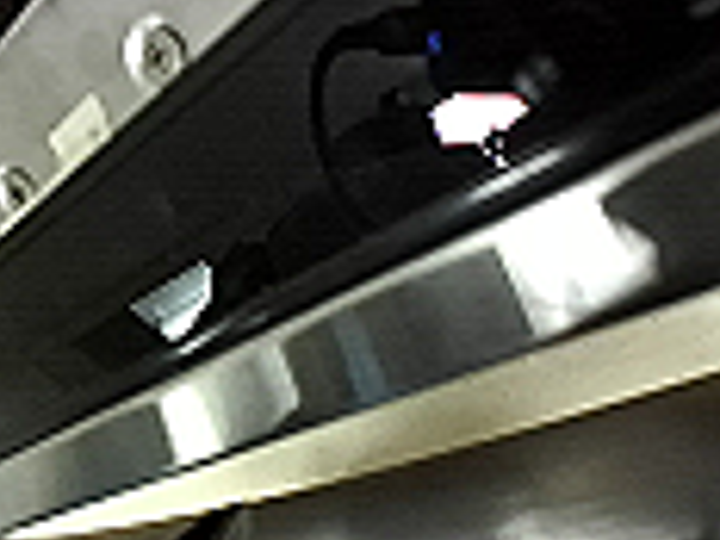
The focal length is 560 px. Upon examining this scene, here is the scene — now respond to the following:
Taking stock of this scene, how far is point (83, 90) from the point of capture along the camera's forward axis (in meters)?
0.204

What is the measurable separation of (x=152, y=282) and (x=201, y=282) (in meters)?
0.026

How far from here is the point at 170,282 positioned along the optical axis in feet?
0.726

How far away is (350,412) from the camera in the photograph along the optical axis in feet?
0.606

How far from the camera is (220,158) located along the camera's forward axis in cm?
18.9

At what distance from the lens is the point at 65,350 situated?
259mm

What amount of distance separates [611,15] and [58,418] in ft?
0.896

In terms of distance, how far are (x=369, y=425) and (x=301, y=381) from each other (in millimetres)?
38

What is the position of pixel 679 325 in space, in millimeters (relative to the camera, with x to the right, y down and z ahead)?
(93, 16, 166)

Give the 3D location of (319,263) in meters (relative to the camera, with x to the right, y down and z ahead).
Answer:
(-0.013, -0.002, 0.183)

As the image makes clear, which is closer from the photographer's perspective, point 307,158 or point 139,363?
point 307,158

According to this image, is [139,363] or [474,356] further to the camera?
[139,363]

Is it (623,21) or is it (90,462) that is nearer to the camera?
(623,21)

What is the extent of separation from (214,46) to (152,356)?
0.413 ft

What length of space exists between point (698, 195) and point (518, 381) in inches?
3.22

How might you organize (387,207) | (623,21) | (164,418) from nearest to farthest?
(623,21), (387,207), (164,418)

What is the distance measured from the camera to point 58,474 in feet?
0.870

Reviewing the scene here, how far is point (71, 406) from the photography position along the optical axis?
0.846ft

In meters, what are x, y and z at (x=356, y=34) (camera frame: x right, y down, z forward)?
(-0.001, -0.063, 0.151)

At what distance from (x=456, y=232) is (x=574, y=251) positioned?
3.1 cm

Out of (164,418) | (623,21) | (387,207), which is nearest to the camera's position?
(623,21)

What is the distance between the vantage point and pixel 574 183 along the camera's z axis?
0.142 meters

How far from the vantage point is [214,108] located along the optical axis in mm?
179
